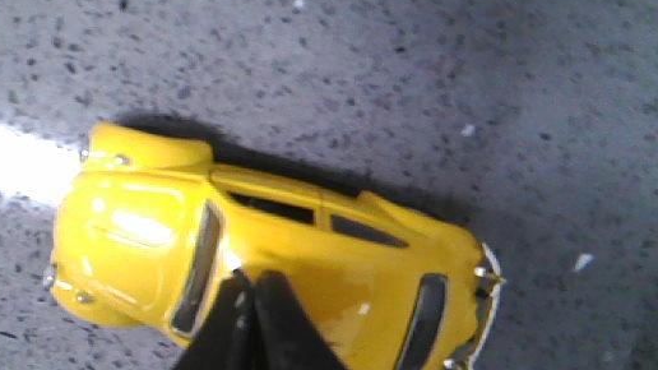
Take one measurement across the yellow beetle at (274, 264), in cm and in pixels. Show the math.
Actual size ≈ 10.8 cm
Edge pixels: (59, 208), (491, 321)
Apparent size = √((491 − 59)² + (321 − 208)²) = 447 px
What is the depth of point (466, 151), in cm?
16.4
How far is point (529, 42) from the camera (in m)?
0.16
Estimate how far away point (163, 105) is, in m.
0.16
